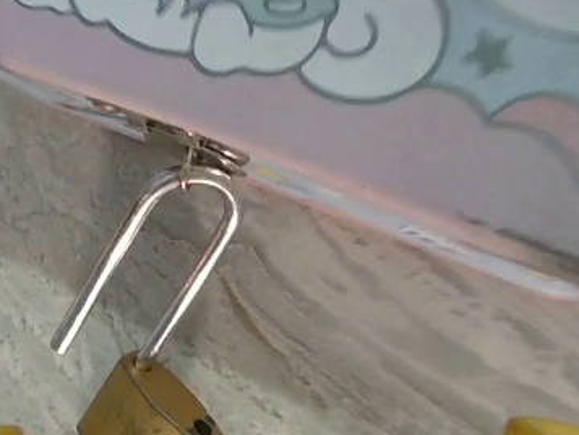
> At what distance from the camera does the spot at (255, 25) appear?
3.5 inches
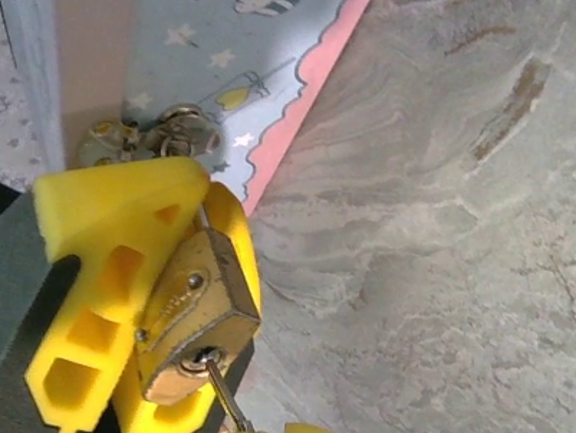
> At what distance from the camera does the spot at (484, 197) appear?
4.7 inches
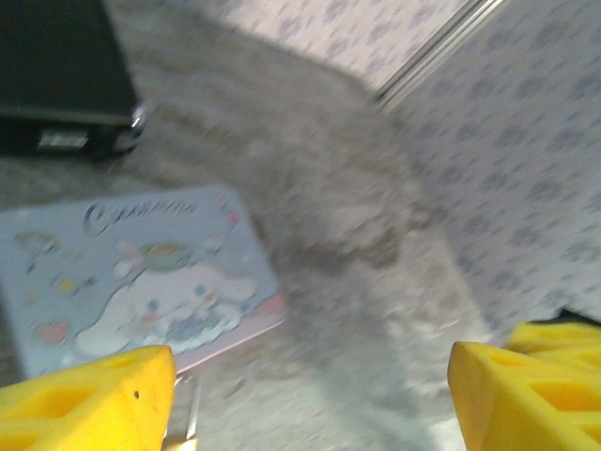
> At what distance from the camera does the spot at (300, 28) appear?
25.1 inches
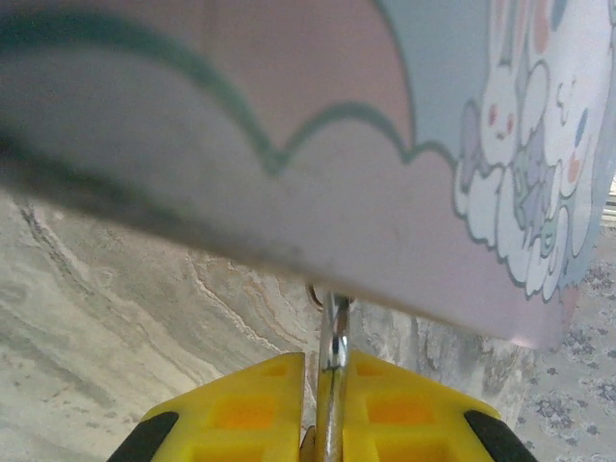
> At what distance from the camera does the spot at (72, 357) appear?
3.3 inches
